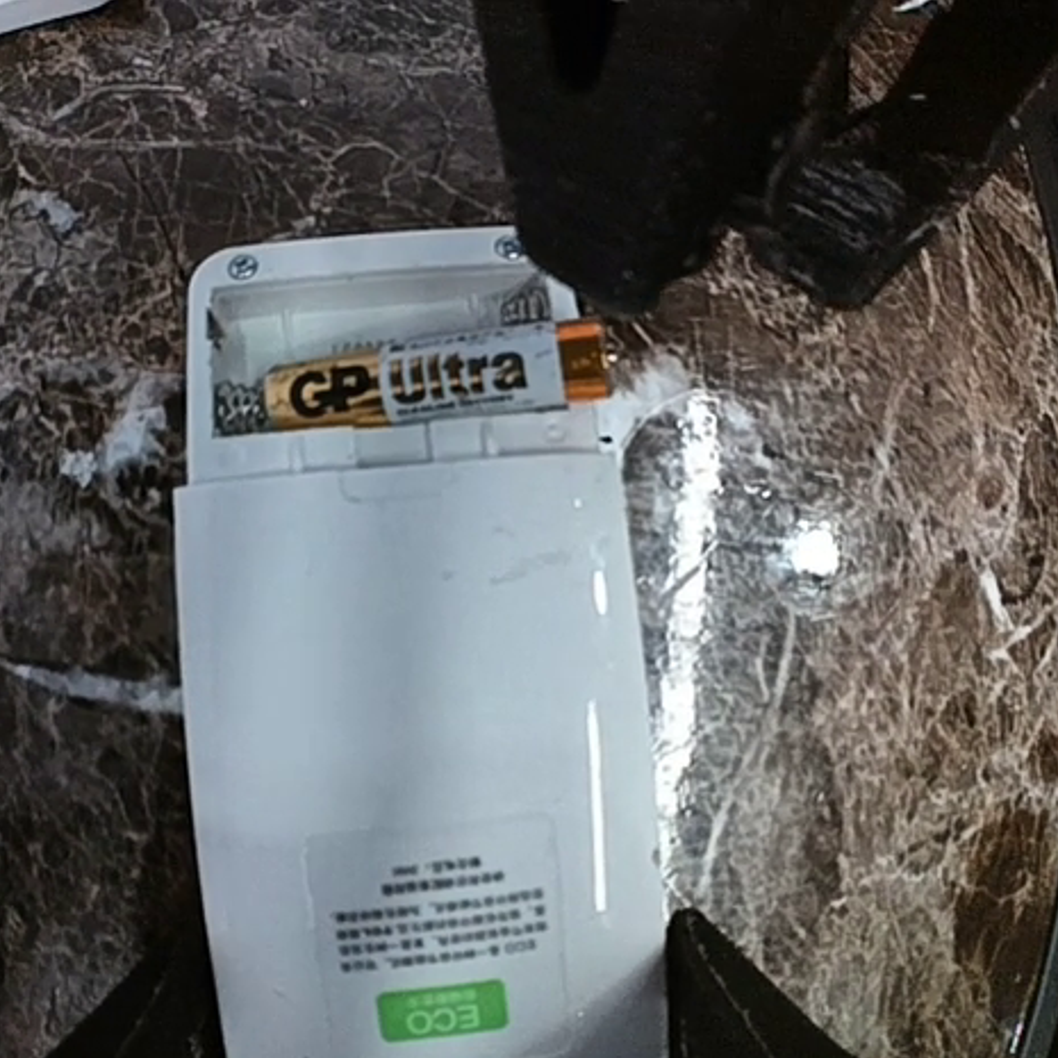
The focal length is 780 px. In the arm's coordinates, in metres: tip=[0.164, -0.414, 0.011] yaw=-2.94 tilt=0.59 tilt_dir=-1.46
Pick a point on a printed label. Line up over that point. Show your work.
Printed label: at (478, 372)
Going straight down, the gripper lands at: (441, 958)
Gap right in the picture ≈ 0.005 m
Gap up in the picture ≈ 0.075 m
Picture right, in the arm's axes = (cos(yaw), sin(yaw)) = (cos(-2.94), sin(-2.94)) = (-0.980, -0.200)
Picture up, in the arm's axes = (-sin(yaw), cos(yaw)) = (0.200, -0.980)
Move = gap right × picture right + gap up × picture up = 0.005 × (-0.980, -0.200) + 0.075 × (0.200, -0.980) = (0.010, -0.074) m
New position = tip + move = (0.164, -0.414) + (0.010, -0.074) = (0.174, -0.488) m
Length of the move = √(0.010² + (-0.074)²) = 0.075 m
Already lined up (within 0.02 m)? 0.075 ≥ 0.02, so no
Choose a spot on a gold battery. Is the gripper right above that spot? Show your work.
Gold battery: at (333, 392)
Going straight down, the gripper lands at: (441, 958)
Gap right in the picture ≈ -0.013 m
Gap up in the picture ≈ 0.073 m
Picture right, in the arm's axes = (cos(yaw), sin(yaw)) = (cos(-2.94), sin(-2.94)) = (-0.980, -0.200)
Picture up, in the arm's axes = (-sin(yaw), cos(yaw)) = (0.200, -0.980)
Move = gap right × picture right + gap up × picture up = -0.013 × (-0.980, -0.200) + 0.073 × (0.200, -0.980) = (0.027, -0.069) m
New position = tip + move = (0.164, -0.414) + (0.027, -0.069) = (0.191, -0.483) m
Length of the move = √(0.027² + (-0.069)²) = 0.074 m
Lined up (within 0.02 m)? 0.074 ≥ 0.02, so no
